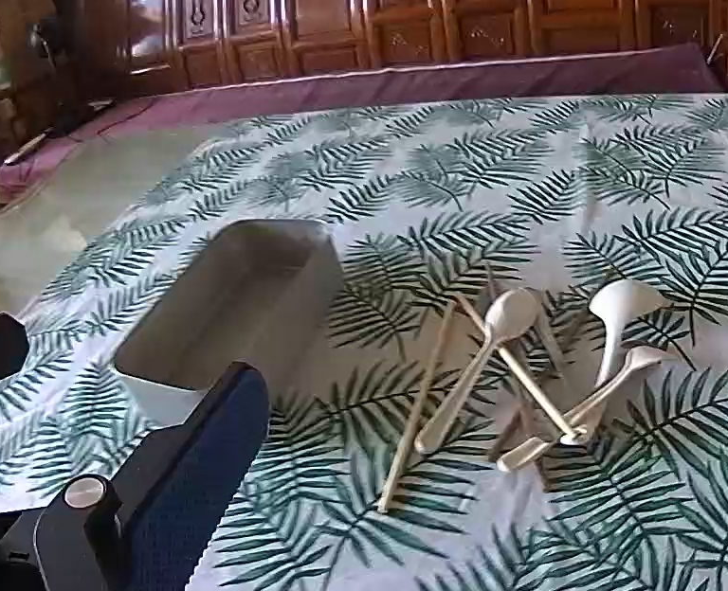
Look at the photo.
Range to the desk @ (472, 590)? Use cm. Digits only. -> 27.3
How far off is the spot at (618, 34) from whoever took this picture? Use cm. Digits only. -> 118.8
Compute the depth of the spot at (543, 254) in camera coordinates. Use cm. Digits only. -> 48.2
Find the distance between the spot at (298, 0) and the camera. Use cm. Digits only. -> 149.5
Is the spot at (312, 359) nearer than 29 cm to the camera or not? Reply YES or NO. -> NO.
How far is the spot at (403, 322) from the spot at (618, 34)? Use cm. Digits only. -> 112.0
